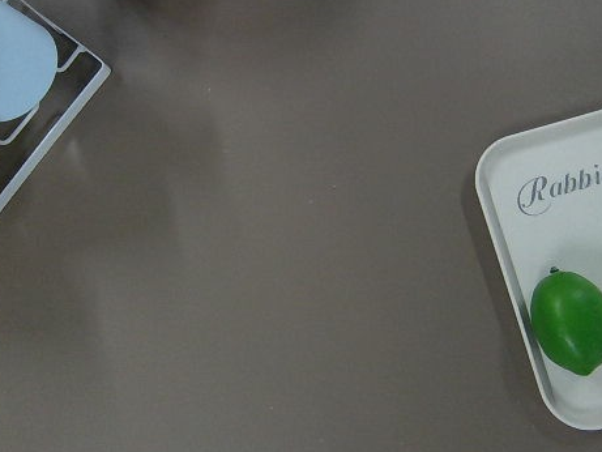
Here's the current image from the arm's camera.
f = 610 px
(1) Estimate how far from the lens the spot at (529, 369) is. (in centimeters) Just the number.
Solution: 44.7
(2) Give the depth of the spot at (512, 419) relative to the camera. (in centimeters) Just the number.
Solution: 44.5
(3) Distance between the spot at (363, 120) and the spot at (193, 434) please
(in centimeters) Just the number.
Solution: 27.2
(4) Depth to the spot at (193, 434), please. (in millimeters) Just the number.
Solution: 462
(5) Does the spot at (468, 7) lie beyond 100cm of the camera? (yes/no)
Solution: No
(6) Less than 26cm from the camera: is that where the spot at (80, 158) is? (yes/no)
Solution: No
